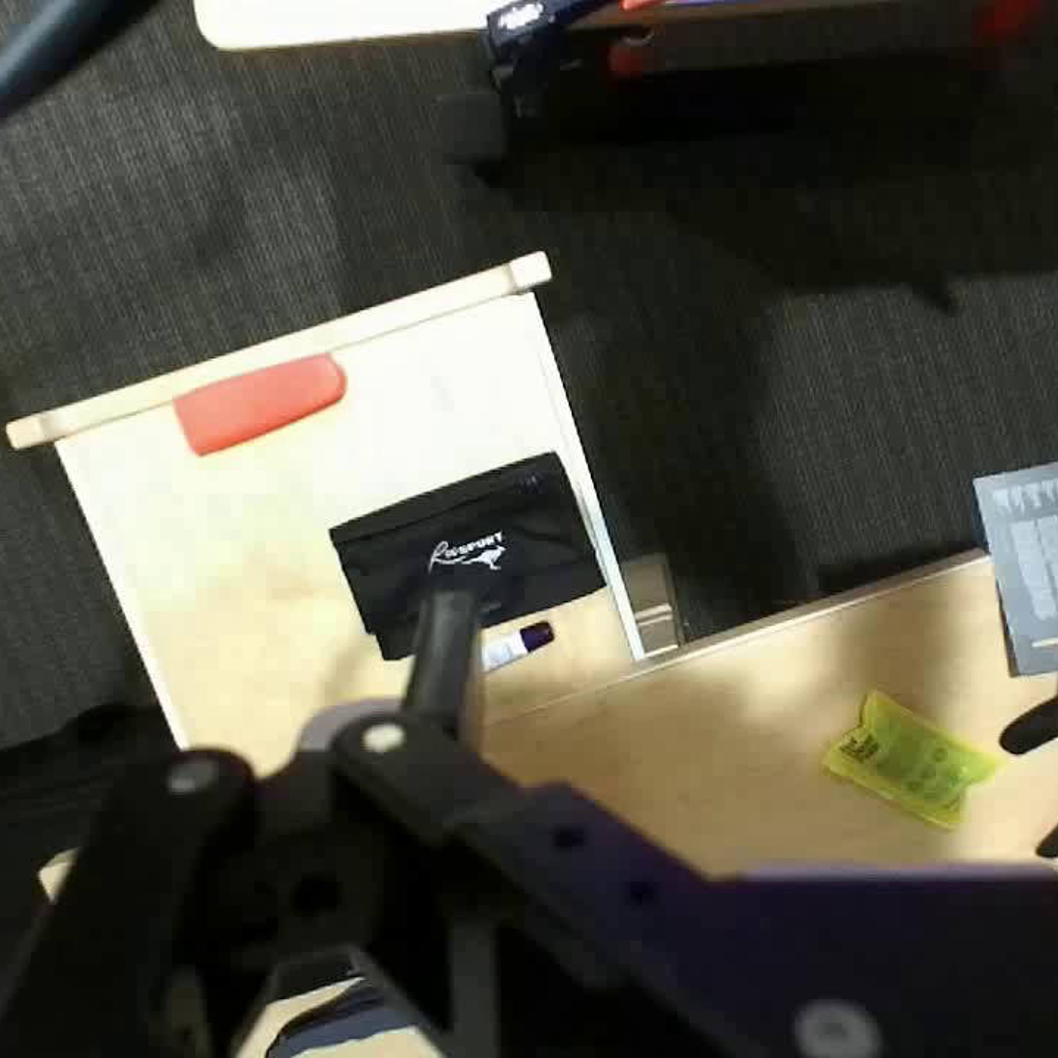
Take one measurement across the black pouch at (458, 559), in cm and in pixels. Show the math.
Actual size ≈ 17.0 cm
Edge pixels: (354, 596), (580, 518)
Size in pixels = √((580 − 354)² + (596 − 518)²) = 239 px
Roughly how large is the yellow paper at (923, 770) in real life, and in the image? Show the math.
Actual size ≈ 8.5 cm
Edge pixels: (852, 730), (965, 794)
Size in pixels = √((965 − 852)² + (794 − 730)²) = 130 px
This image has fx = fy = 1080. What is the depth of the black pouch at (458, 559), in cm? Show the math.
Depth = focal length × actual size ÷ size in pixels = 1080 × 17.0 ÷ 239 = 76.8 cm
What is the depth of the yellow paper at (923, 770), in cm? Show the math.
Depth = focal length × actual size ÷ size in pixels = 1080 × 8.5 ÷ 130 = 70.6 cm
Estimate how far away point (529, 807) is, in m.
0.096
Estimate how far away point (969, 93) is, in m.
1.399
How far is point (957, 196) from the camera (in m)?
1.430
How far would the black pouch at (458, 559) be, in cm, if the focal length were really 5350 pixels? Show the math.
Depth = focal length × actual size ÷ size in pixels = 5350 × 17.0 ÷ 239 = 380.5 cm
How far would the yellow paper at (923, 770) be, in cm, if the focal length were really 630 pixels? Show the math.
Depth = focal length × actual size ÷ size in pixels = 630 × 8.5 ÷ 130 = 41.2 cm
